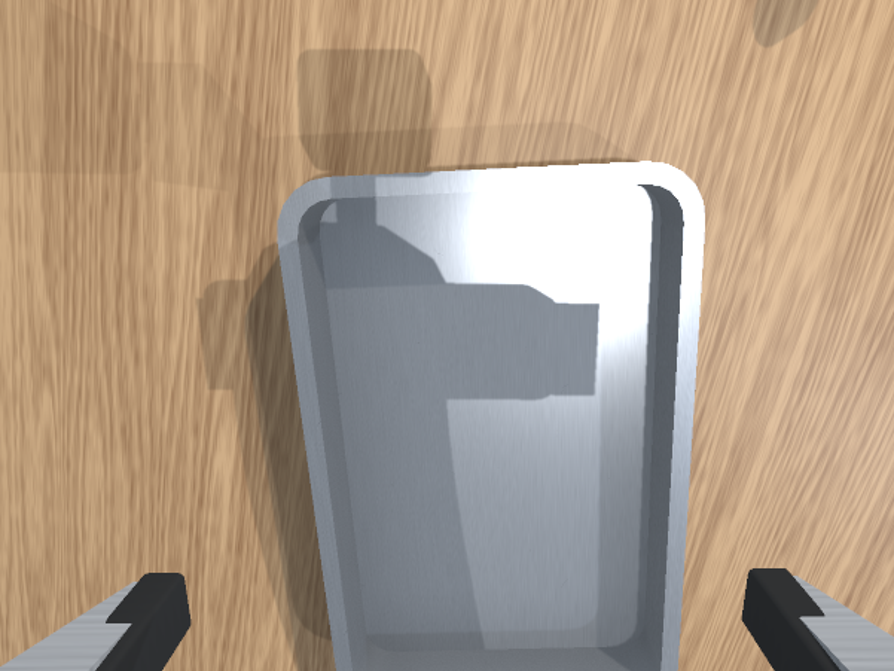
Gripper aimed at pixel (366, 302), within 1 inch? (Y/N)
N
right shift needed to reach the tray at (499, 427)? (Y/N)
Y
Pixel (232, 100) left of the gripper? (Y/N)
Y
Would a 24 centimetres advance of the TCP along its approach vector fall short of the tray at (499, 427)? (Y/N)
N
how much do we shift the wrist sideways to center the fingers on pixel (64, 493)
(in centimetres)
left: 19 centimetres
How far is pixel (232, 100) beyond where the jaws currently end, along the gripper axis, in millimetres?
148 millimetres
